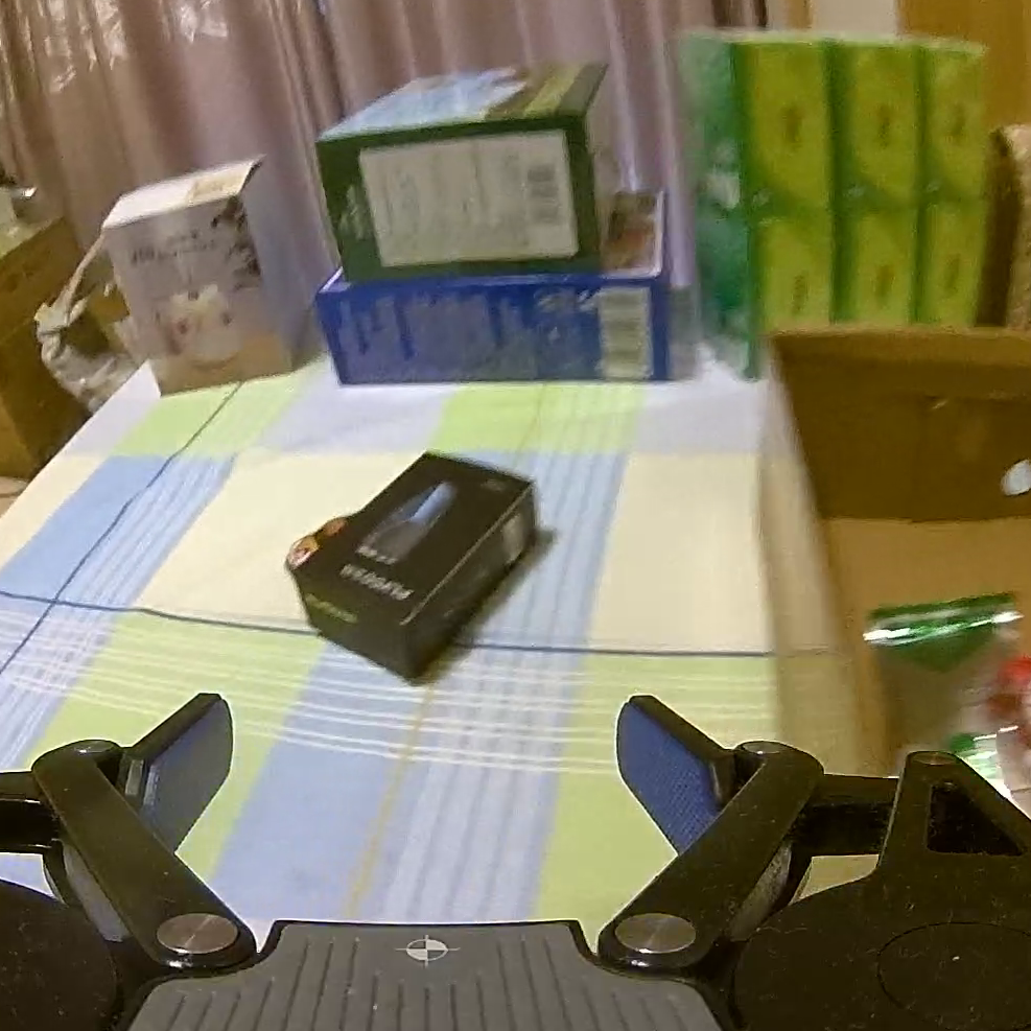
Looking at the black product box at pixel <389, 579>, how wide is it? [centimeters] Around 8.7 centimeters.
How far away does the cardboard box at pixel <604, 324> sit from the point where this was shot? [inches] Around 22.3 inches.
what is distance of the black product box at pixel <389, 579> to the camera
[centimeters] Around 40.3 centimeters.
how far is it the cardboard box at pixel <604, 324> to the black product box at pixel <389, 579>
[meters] Around 0.287 meters.
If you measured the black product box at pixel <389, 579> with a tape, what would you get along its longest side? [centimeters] Around 13.4 centimeters.
